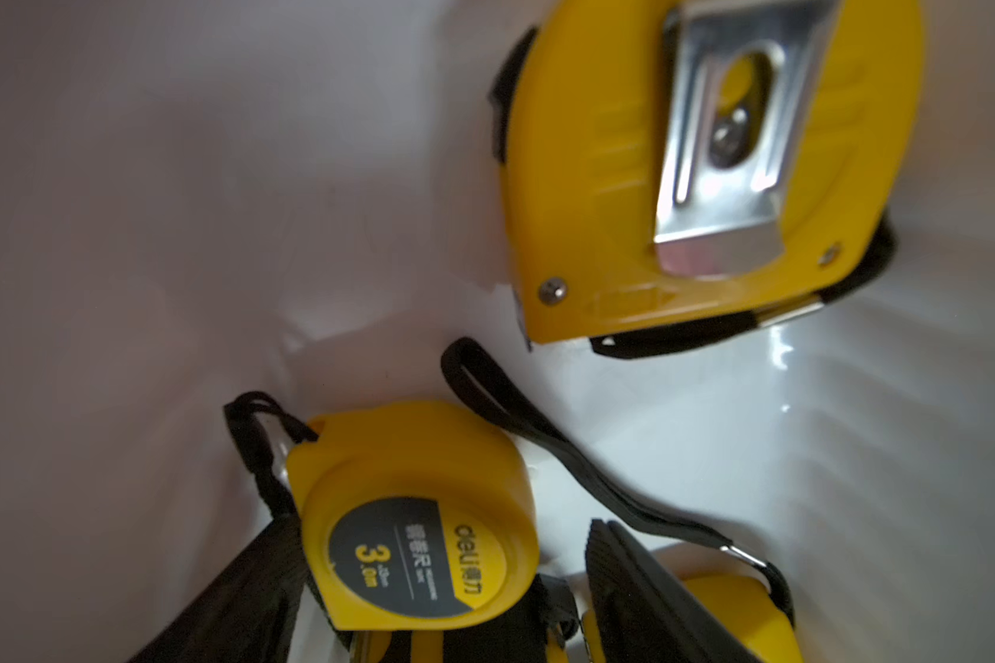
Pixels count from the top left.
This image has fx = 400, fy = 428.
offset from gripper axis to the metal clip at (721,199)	3.8cm right, 7.7cm up
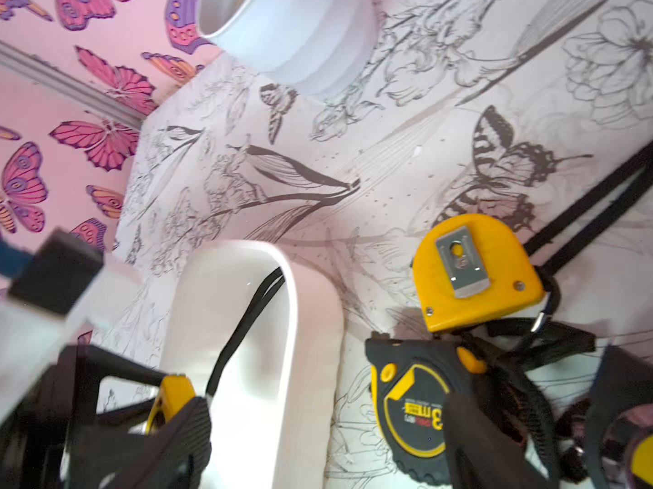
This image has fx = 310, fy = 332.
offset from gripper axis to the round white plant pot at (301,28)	1.9cm left, 11.7cm up
